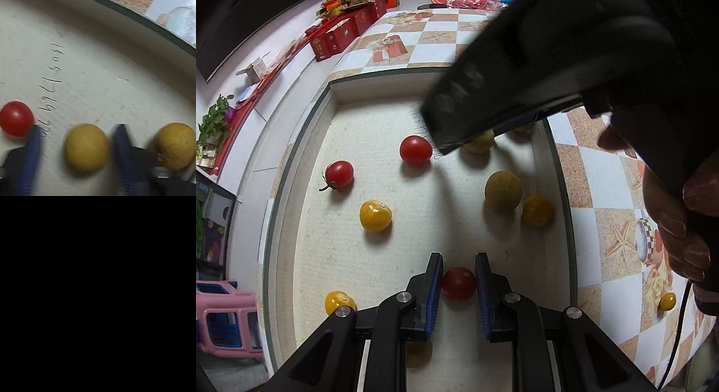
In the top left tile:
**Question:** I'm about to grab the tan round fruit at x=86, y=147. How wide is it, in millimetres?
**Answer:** 25 mm

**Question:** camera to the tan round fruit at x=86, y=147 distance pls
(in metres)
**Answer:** 0.109 m

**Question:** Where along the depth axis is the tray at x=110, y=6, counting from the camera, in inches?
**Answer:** 4.6 in

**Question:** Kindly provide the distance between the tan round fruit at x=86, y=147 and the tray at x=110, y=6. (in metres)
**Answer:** 0.076 m

